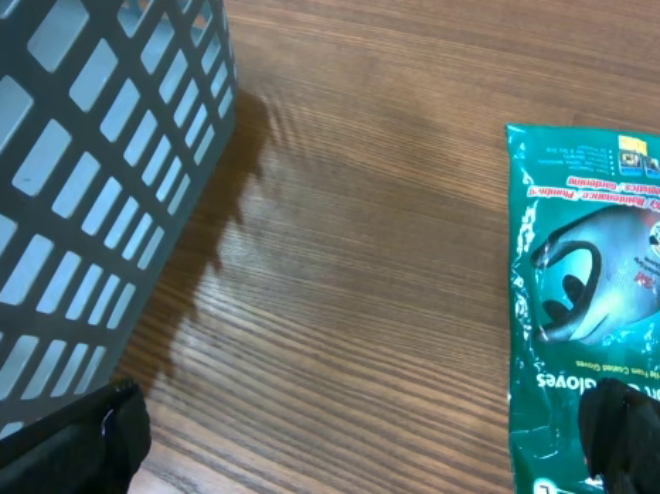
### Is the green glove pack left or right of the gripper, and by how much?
Right by 15.6 centimeters.

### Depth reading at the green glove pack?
Around 30.1 centimeters.

